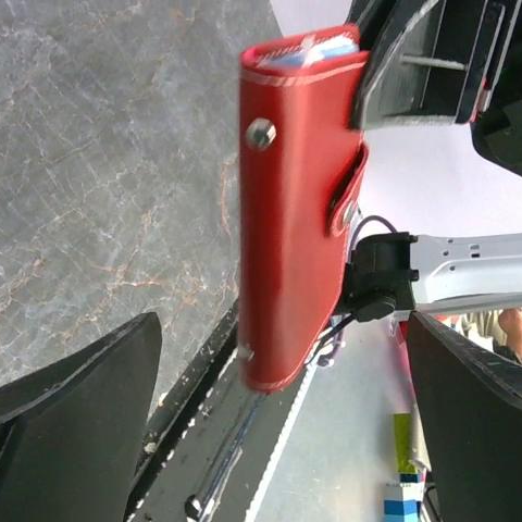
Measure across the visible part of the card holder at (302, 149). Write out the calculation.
Real span ≈ 10.7 cm
Opposite edges: (302, 368), (303, 35)
Span in pixels = √((303 - 302)² + (368 - 35)²) = 333 px
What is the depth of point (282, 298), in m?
0.143
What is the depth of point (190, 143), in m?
0.456
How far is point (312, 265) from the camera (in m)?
0.158
